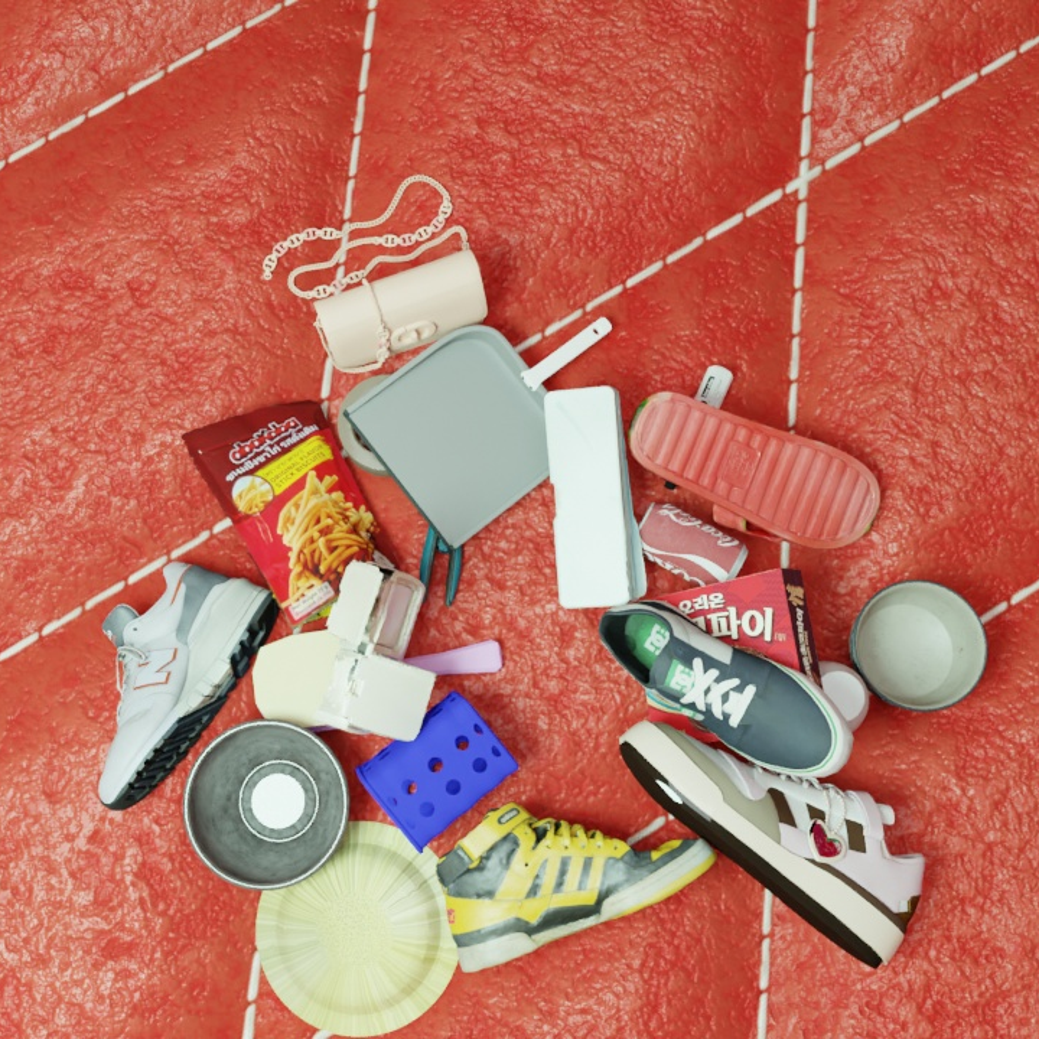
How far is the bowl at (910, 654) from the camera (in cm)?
118.1
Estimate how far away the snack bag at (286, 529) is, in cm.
122.8
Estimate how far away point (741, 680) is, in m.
1.054
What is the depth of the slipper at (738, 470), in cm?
122.0
